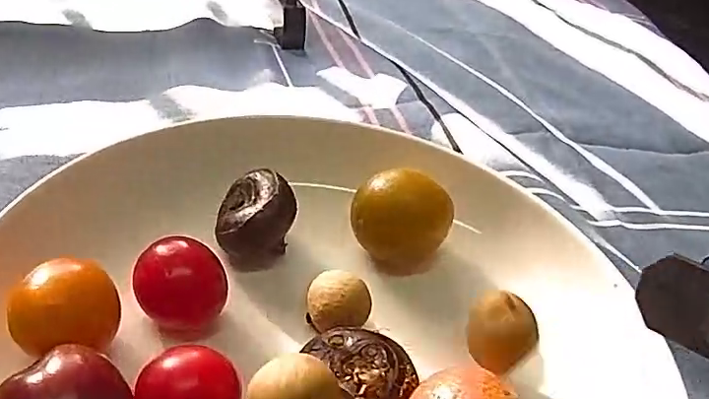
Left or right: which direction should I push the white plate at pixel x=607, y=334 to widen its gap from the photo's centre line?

right

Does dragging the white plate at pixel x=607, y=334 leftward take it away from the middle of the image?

no

